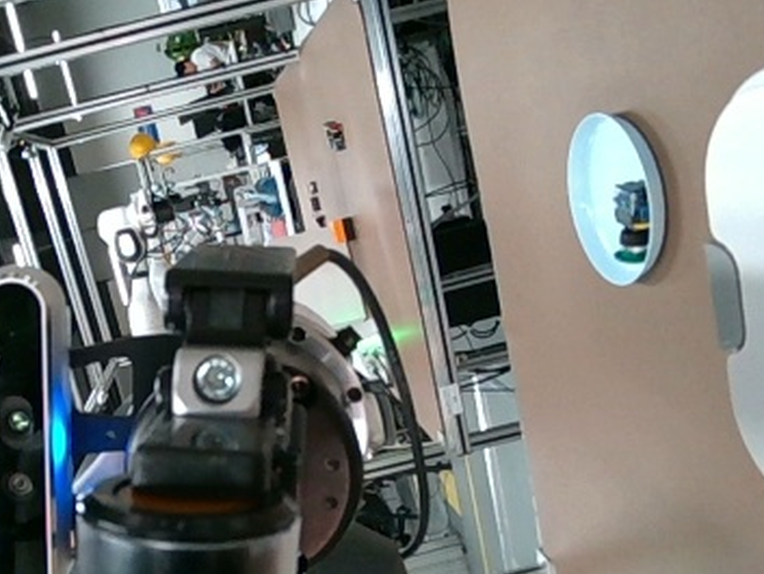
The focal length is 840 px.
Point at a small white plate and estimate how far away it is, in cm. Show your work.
Pixel: (611, 152)
Opposite edges: (604, 114), (629, 285)
Apparent span = sqrt((629 - 604)**2 + (285 - 114)**2) = 173 px
Actual span ~ 17.9 cm
Distance from the camera = focal length * actual span / apparent span = 840 * 17.9 / 173 = 86.9 cm
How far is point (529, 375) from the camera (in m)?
1.339
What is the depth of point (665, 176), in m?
0.793
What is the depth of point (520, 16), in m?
1.030
